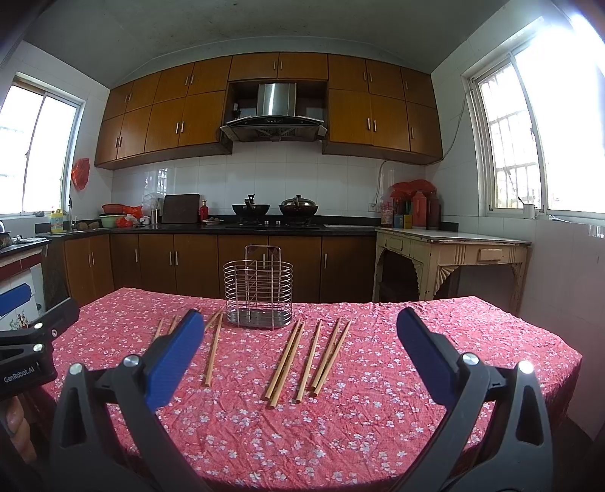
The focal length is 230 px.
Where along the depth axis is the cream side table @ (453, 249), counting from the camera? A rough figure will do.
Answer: 85 cm
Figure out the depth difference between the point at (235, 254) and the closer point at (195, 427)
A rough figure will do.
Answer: 145 cm
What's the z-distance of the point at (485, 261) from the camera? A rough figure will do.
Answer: 85 cm
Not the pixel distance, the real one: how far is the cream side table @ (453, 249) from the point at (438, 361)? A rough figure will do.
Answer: 99 cm
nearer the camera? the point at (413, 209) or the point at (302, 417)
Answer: the point at (302, 417)
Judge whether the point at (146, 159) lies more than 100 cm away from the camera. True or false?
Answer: true
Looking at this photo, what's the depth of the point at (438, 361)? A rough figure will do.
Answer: 7 cm
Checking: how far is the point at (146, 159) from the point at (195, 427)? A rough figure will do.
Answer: 255 cm
